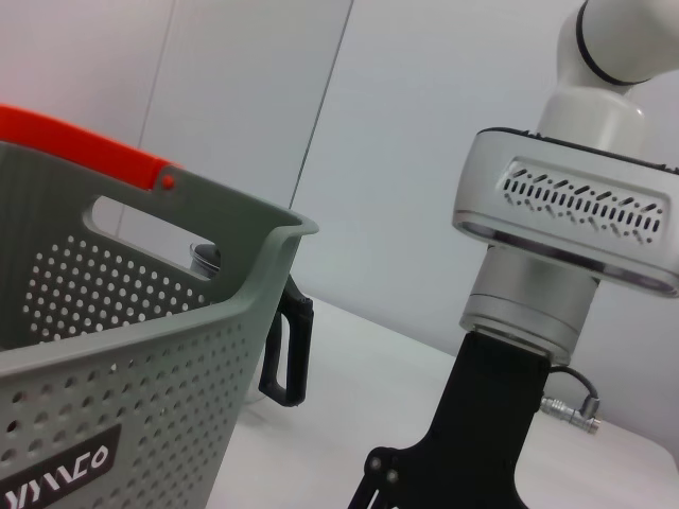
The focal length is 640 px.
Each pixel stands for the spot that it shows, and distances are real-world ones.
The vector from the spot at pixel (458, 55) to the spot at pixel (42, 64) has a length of 54.2 cm.
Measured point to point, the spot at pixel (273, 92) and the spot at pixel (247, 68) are 7.3 cm apart.
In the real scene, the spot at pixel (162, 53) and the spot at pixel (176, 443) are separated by 39.9 cm, point to point.
